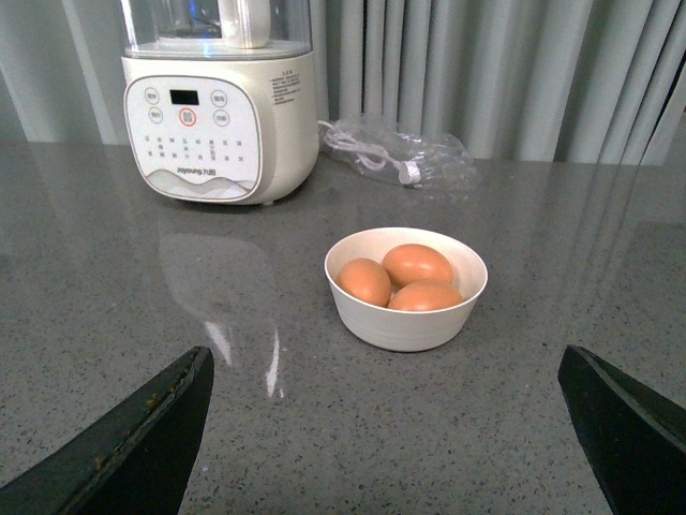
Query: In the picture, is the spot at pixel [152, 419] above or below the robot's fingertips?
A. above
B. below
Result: B. below
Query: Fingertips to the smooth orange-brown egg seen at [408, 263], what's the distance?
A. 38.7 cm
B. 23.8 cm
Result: B. 23.8 cm
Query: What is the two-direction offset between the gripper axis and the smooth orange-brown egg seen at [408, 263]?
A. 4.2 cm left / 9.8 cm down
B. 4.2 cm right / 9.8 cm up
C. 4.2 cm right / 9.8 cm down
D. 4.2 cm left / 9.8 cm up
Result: C. 4.2 cm right / 9.8 cm down
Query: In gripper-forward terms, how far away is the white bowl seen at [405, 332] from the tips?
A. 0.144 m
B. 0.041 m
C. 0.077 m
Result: A. 0.144 m
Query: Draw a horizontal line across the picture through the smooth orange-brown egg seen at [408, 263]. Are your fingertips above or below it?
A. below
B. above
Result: A. below
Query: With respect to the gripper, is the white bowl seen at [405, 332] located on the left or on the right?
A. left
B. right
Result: B. right
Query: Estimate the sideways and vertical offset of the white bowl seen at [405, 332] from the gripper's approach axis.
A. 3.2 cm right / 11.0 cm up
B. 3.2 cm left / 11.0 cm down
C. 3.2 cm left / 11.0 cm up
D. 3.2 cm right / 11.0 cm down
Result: D. 3.2 cm right / 11.0 cm down
